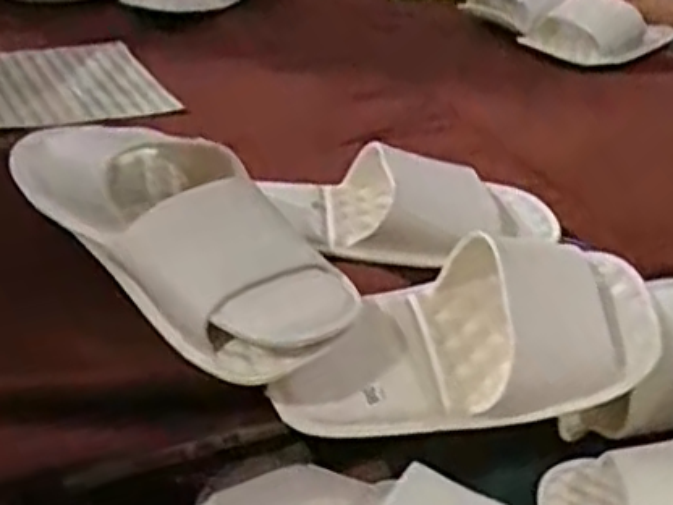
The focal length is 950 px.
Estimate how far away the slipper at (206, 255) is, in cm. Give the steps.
Opposite edges: (48, 128), (291, 371)
True span across the view: about 20.5 cm
Span in pixels = sqrt((291 - 48)^2 + (371 - 128)^2) = 344 px
Distance from the camera = focal length * true span / span in pixels = 950 * 20.5 / 344 = 56.6 cm
